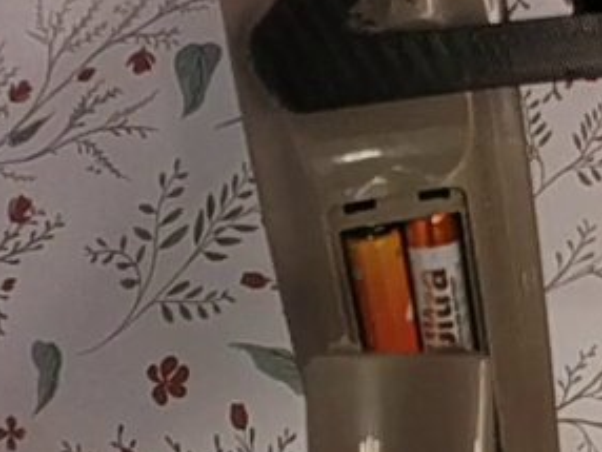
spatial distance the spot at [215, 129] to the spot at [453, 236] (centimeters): 17.4
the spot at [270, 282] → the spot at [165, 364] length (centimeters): 4.9
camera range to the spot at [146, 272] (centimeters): 26.6
